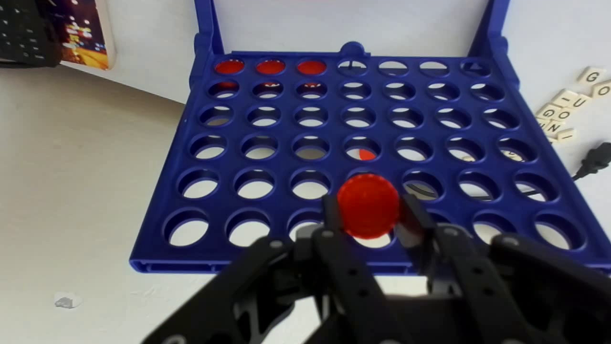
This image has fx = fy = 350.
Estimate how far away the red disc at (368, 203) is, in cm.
17.0
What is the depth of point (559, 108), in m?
0.406
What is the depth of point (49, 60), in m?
0.308
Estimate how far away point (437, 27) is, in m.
0.337
